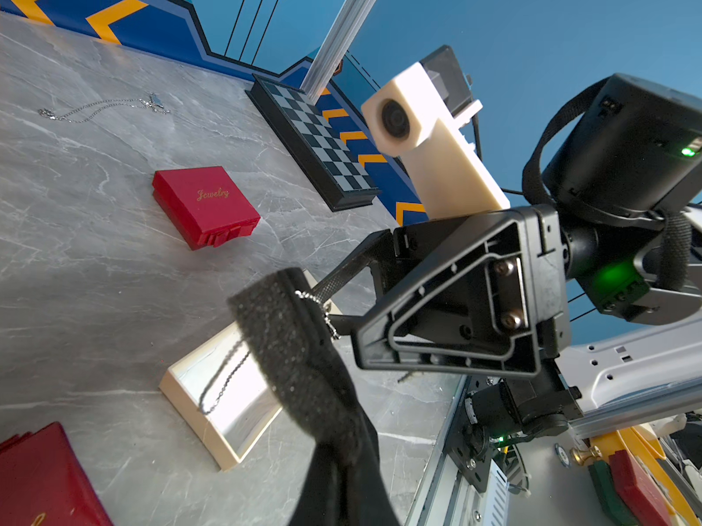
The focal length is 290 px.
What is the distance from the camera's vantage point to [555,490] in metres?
0.503

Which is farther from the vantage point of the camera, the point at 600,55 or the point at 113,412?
the point at 600,55

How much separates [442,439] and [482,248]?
36.7 cm

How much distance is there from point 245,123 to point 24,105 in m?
0.299

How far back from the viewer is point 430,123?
143 millimetres

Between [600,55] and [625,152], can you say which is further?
[600,55]

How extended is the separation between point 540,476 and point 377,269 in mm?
543

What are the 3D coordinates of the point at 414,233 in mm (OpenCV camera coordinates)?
(38, -17, 177)

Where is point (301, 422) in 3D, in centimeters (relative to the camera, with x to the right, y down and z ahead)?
(-1.2, 3.5, 7.0)

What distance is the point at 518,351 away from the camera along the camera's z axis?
0.134 m

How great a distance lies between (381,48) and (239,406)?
0.788 metres

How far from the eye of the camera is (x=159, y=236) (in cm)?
30.9

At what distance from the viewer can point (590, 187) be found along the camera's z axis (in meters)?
0.163

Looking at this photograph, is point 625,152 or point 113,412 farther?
point 113,412

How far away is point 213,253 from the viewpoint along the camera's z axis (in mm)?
340

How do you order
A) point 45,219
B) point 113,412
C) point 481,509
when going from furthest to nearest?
point 481,509
point 45,219
point 113,412

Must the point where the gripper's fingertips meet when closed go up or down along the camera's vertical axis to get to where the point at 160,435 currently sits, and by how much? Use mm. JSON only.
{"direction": "down", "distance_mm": 73}

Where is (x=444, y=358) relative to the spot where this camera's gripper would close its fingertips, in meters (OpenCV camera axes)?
(0.041, -0.011, 0.030)

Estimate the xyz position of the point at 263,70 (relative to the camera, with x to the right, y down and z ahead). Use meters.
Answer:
(-0.211, -0.436, 0.698)

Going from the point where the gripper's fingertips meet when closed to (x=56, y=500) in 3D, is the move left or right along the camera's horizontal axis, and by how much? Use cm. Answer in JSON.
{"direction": "left", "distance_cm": 15.2}

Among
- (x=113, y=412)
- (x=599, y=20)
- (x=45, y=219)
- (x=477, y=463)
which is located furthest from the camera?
(x=599, y=20)

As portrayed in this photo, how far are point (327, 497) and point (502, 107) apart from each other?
2.457 ft

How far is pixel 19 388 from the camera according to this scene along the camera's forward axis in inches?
7.43

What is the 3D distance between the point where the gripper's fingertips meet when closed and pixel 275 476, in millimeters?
211

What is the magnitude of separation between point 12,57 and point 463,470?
0.708m

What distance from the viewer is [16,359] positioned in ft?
0.638

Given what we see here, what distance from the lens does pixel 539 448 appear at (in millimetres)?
546
